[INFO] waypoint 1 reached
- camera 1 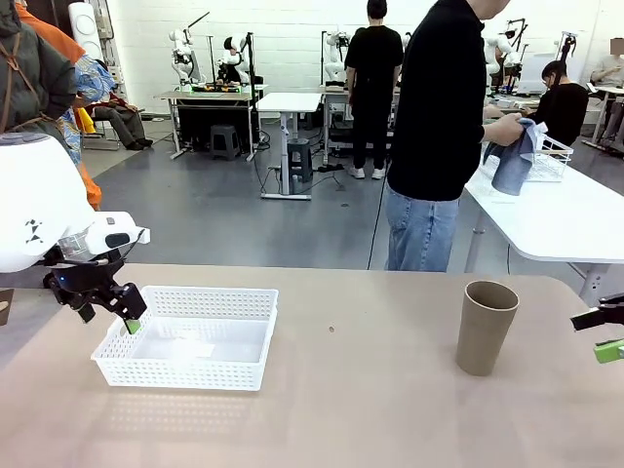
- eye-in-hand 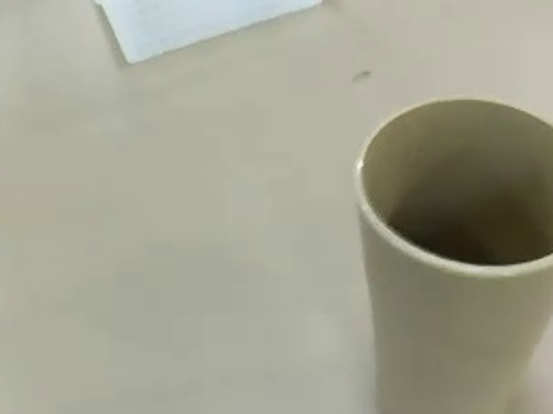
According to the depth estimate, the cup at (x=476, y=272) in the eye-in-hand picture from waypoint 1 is 19.8 centimeters from the camera.
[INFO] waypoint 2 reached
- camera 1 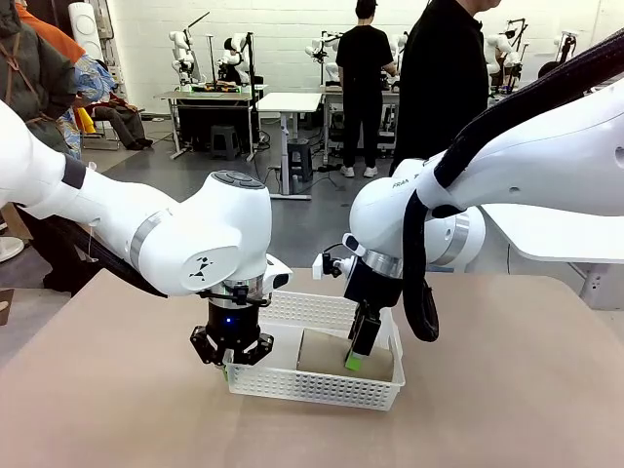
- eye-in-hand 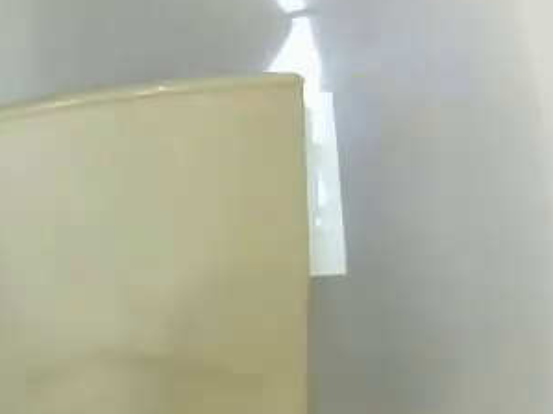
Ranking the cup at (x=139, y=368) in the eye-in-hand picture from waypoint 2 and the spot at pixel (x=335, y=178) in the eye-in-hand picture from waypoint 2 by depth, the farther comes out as the spot at pixel (x=335, y=178) in the eye-in-hand picture from waypoint 2.
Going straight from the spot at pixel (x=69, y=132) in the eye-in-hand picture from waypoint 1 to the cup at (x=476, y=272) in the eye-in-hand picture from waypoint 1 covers 41.6 centimeters.
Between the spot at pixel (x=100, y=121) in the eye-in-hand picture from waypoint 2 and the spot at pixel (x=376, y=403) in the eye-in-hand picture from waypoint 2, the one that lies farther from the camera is the spot at pixel (x=376, y=403) in the eye-in-hand picture from waypoint 2.
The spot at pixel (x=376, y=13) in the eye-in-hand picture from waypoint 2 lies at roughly 19.4 centimeters from the camera.
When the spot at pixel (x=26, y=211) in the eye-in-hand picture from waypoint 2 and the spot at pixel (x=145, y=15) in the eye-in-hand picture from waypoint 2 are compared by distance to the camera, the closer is the spot at pixel (x=26, y=211) in the eye-in-hand picture from waypoint 2.
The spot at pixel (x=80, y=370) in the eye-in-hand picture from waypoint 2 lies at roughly 10.4 centimeters from the camera.
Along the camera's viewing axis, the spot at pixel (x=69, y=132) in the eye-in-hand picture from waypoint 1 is 53.5 centimeters out.
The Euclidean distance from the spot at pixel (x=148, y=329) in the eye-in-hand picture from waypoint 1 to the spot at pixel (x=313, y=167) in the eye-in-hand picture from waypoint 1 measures 16.3 centimeters.
